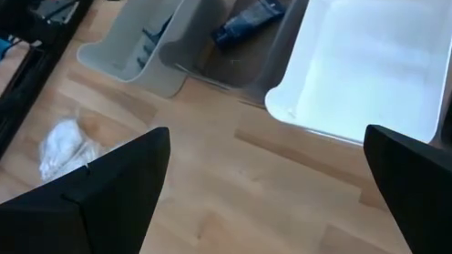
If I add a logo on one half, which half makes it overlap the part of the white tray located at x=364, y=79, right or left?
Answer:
Right.
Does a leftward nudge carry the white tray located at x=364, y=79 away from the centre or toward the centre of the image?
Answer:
Toward the centre.
